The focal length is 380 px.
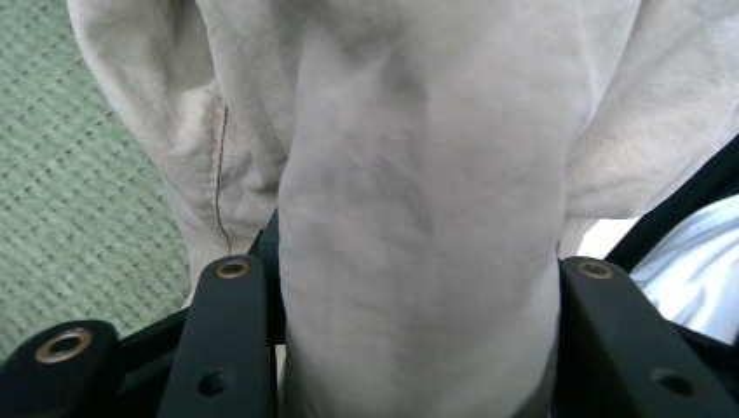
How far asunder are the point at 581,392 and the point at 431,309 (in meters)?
0.029

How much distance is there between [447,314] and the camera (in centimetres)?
6.1

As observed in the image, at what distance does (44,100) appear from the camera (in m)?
0.294

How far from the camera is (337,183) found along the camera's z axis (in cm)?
6.6

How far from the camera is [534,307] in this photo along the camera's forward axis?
6.4 centimetres

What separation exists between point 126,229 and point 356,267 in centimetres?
28.3

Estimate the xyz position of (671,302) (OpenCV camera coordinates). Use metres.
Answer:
(0.227, 0.070, 0.281)

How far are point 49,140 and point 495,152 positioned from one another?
356mm

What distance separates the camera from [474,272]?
0.202 ft

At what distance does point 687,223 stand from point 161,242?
44.8 centimetres

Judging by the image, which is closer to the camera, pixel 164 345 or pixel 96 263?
pixel 164 345

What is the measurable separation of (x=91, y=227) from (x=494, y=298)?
31.8cm

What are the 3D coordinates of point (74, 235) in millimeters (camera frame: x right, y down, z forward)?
(-222, 20, 281)

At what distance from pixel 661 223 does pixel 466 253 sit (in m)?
0.379

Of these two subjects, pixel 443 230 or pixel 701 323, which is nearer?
pixel 443 230

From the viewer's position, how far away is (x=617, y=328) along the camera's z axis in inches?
2.39

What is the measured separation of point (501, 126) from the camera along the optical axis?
61mm

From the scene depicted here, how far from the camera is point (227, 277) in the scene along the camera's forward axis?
0.250ft

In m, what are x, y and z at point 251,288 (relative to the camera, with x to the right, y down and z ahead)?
(-0.023, 0.015, 0.073)

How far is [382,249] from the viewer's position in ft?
0.207

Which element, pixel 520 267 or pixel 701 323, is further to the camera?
pixel 701 323
